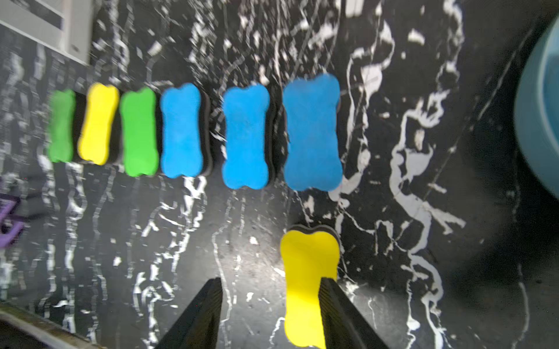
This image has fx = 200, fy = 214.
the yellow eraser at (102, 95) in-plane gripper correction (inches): left by 6.6; up by 2.7
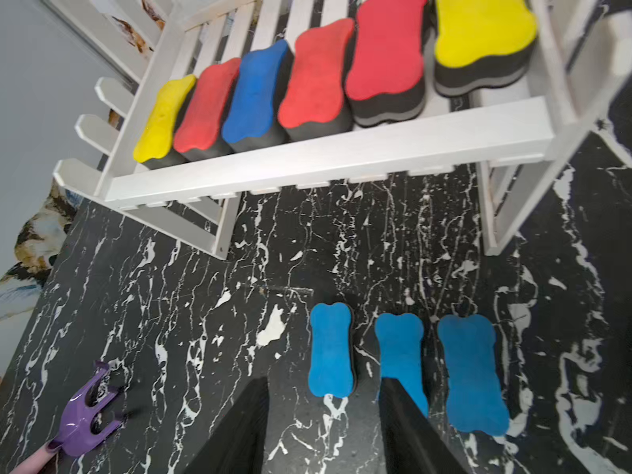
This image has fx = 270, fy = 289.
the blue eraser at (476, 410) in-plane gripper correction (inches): right by 4.0; down by 3.4
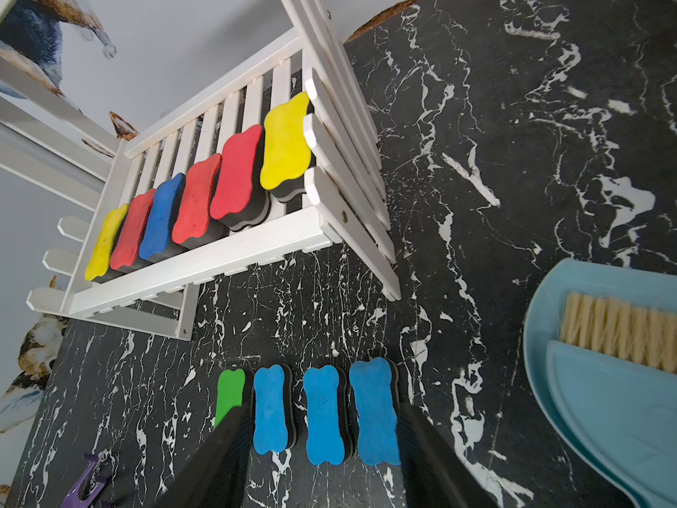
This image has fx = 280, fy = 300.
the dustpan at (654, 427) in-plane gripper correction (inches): right by 7.2; down by 2.4
